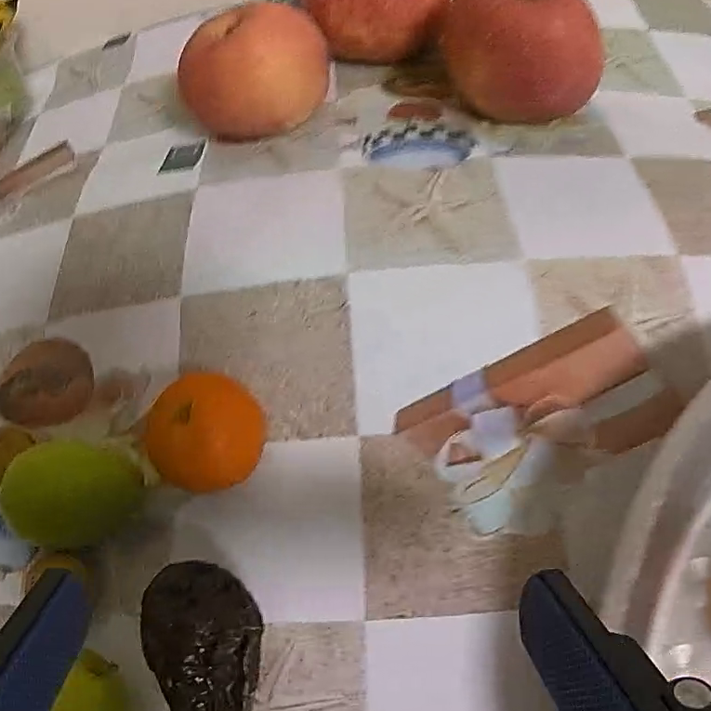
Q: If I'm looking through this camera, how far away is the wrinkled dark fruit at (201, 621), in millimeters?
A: approximately 151 millimeters
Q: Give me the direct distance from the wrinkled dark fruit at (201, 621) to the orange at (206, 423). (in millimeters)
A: approximately 58 millimeters
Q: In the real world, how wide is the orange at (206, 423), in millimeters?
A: approximately 37 millimeters
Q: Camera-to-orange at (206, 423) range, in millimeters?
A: approximately 170 millimeters
